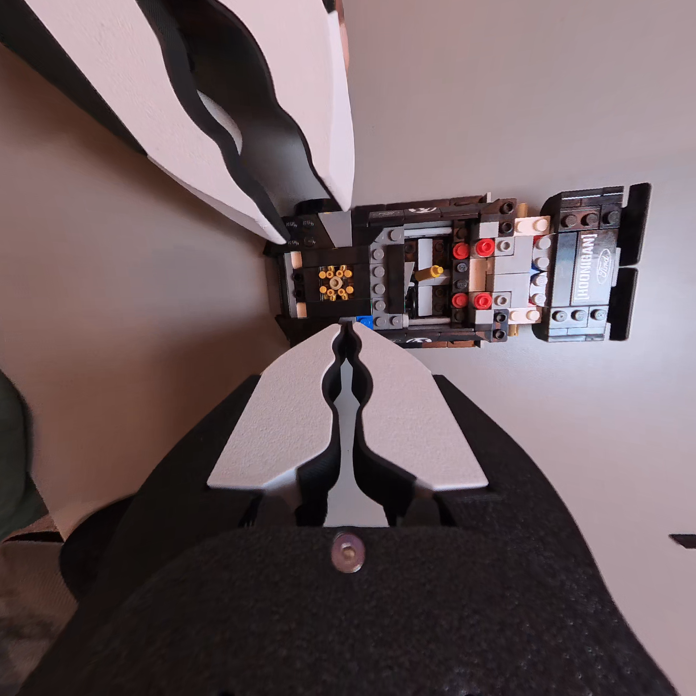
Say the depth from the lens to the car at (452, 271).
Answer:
In this image, the depth of the car at (452, 271) is roughly 144 mm.
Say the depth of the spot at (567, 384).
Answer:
In this image, the depth of the spot at (567, 384) is roughly 168 mm.
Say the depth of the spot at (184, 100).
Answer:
In this image, the depth of the spot at (184, 100) is roughly 94 mm.
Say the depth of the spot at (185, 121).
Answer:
In this image, the depth of the spot at (185, 121) is roughly 94 mm.
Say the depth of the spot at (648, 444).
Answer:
In this image, the depth of the spot at (648, 444) is roughly 172 mm.
